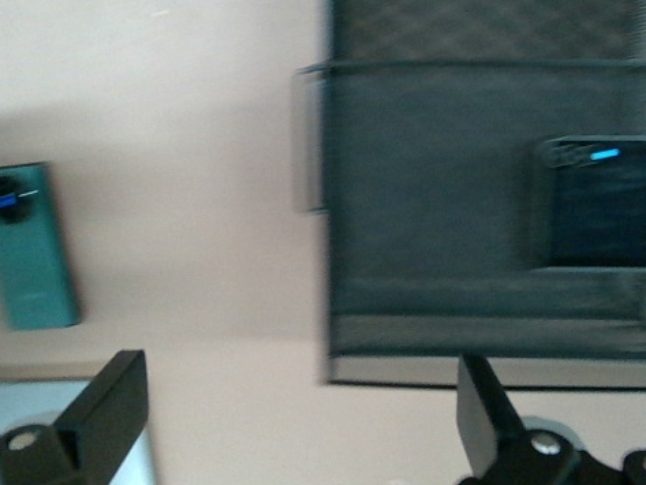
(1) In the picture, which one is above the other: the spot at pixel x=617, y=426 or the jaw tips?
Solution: The jaw tips appear above the spot at pixel x=617, y=426 in the picture.
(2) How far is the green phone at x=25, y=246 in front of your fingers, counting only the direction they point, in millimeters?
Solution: I'd say 311 mm.
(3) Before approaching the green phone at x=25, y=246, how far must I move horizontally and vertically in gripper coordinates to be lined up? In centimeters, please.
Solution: Move the gripper 27.3 cm left and 4.2 cm down.
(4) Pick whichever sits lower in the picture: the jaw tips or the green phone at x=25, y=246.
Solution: In the picture, the jaw tips appear lower than the green phone at x=25, y=246.
